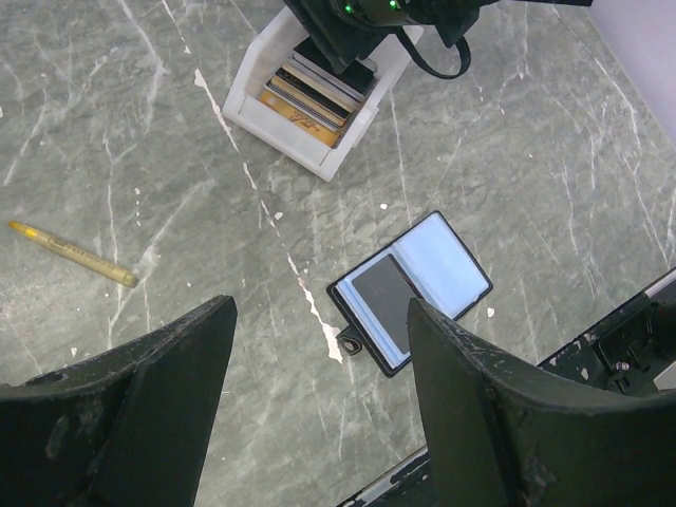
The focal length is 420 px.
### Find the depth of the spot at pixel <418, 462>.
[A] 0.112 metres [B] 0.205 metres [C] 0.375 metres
C

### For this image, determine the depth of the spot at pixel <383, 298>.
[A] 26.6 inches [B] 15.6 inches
B

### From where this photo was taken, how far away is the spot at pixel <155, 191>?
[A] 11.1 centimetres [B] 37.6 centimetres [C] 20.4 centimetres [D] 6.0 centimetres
B

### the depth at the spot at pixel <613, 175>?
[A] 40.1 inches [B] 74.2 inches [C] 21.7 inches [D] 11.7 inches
C

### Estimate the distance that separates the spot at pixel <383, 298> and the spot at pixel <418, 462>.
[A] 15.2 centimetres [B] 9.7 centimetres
A

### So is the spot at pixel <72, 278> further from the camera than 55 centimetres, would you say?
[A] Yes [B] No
B

